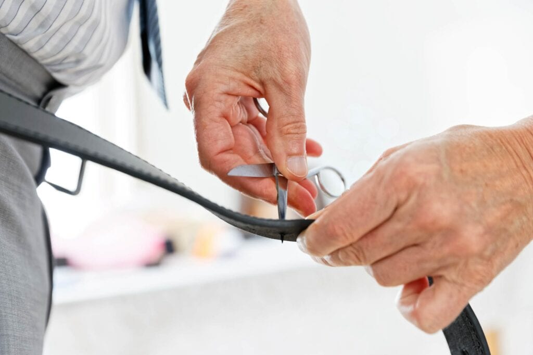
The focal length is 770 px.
how far away is the point at (507, 192) from the camera in this shot 46.9 cm
Is the point at (375, 246) set back farther from the camera than the small scissors? Nope
Given the point at (518, 175) and the point at (56, 88), return the one farther from the camera. The point at (56, 88)
